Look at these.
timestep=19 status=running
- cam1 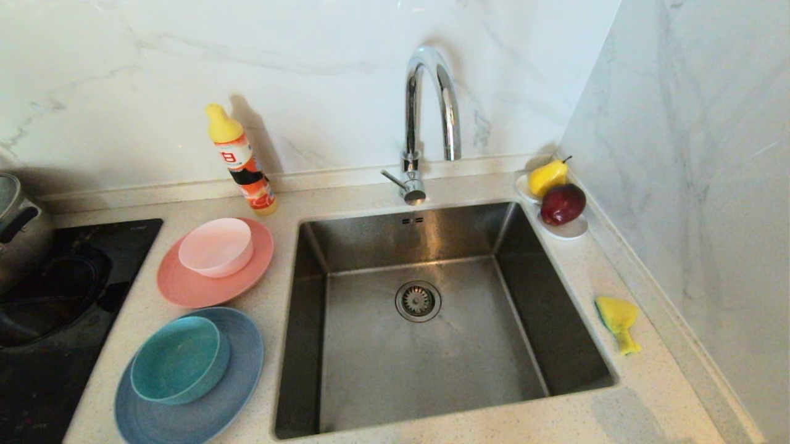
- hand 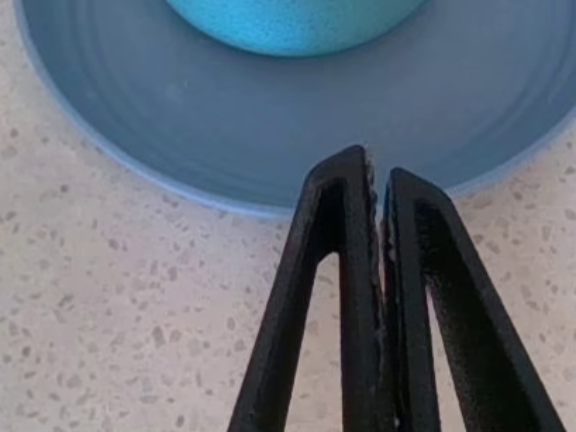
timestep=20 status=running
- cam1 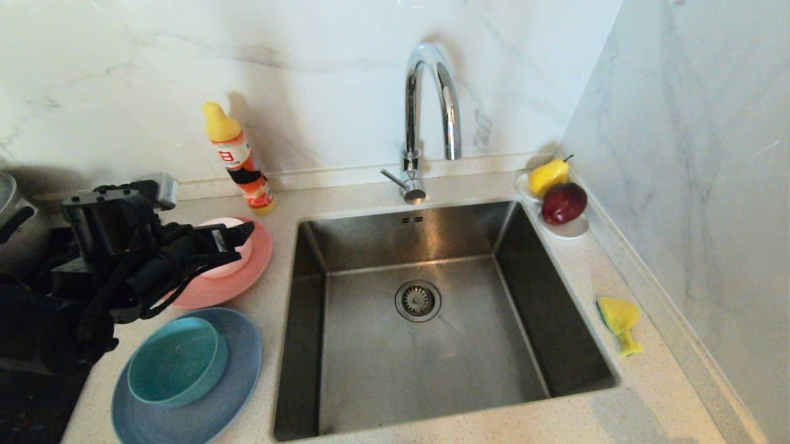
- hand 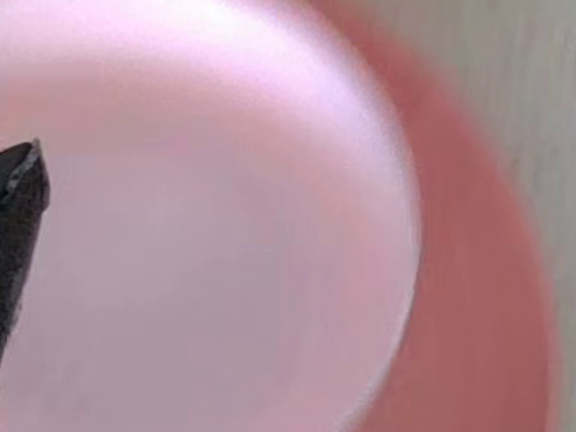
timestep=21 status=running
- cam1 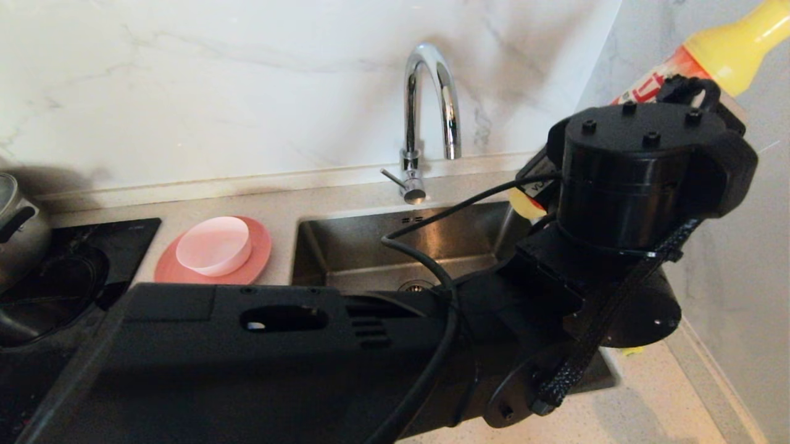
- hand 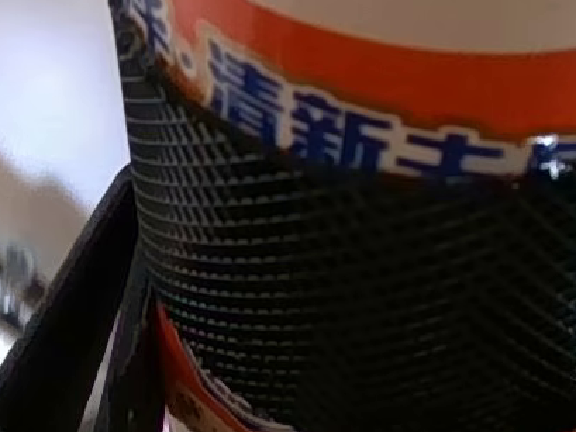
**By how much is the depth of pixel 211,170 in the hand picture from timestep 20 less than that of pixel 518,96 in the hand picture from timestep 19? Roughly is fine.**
2 inches.

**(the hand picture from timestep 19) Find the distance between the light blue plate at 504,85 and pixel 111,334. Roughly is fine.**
5 inches.

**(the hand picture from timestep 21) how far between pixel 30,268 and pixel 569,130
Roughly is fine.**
16 inches.

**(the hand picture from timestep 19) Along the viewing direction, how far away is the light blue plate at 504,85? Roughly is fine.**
11 inches.

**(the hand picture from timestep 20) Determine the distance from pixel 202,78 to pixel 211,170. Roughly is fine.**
1 inch.

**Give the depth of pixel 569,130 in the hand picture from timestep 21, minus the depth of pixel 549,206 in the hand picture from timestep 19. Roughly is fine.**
-9 inches.

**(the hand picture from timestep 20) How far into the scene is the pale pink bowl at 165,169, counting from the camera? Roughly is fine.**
9 inches.

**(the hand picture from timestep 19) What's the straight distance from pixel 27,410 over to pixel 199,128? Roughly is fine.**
4 inches.

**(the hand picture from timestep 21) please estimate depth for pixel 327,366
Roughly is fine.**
3 inches.

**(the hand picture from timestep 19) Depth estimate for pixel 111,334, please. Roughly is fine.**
11 inches.

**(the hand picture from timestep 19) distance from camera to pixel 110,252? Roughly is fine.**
11 inches.

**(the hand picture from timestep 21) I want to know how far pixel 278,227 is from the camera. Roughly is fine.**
3 inches.

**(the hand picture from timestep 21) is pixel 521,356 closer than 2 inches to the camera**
No.

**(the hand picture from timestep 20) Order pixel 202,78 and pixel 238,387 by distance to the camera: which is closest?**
Pixel 238,387.

